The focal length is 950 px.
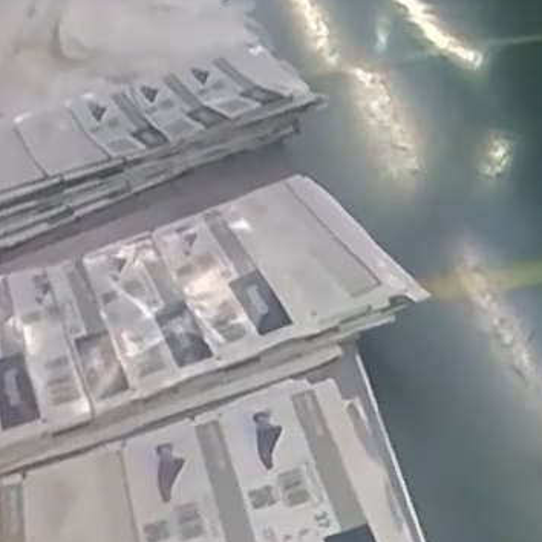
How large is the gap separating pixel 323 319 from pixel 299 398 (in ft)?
0.25

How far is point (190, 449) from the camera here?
1.333ft

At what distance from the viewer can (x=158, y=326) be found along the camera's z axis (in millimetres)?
498

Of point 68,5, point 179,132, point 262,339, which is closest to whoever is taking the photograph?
point 262,339

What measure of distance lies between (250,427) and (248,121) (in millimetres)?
315

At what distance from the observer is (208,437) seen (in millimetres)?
410

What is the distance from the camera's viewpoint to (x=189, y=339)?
19.03 inches

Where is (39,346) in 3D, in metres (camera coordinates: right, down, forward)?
(-0.120, 0.039, 0.500)

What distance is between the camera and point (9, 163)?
0.69m

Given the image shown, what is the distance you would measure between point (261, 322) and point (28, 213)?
0.21 metres

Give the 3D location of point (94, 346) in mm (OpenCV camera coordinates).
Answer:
(-90, 39, 490)

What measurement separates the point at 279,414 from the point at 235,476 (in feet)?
0.12

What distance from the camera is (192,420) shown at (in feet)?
1.39

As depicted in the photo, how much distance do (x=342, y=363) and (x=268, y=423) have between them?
3.12 inches

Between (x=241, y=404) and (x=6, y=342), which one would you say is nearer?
(x=241, y=404)

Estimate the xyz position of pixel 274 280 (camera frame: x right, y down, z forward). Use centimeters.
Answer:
(0.2, 0.5, 51.2)

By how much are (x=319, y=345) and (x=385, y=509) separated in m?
0.13

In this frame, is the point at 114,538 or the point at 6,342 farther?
the point at 6,342

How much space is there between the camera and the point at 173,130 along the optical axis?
26.30 inches

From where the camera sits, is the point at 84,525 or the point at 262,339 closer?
the point at 84,525

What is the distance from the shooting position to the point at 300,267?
52.1cm

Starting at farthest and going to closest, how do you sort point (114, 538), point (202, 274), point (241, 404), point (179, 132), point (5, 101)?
point (5, 101)
point (179, 132)
point (202, 274)
point (241, 404)
point (114, 538)

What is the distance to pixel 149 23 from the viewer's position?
0.85 metres
